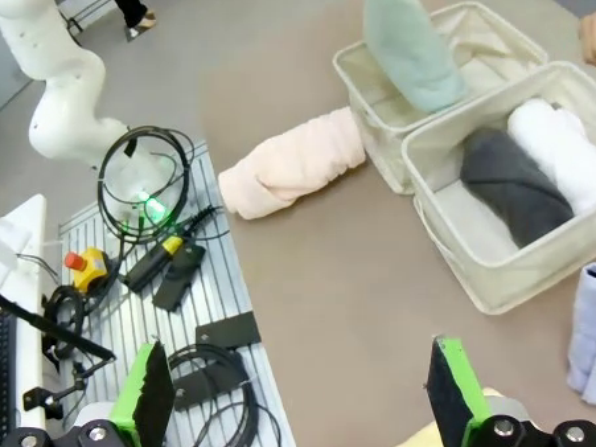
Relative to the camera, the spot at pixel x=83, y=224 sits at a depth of 1192 millimeters.
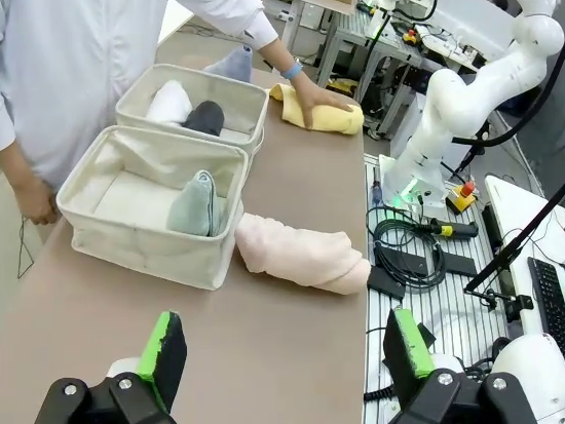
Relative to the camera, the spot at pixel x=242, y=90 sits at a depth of 818 millimeters.
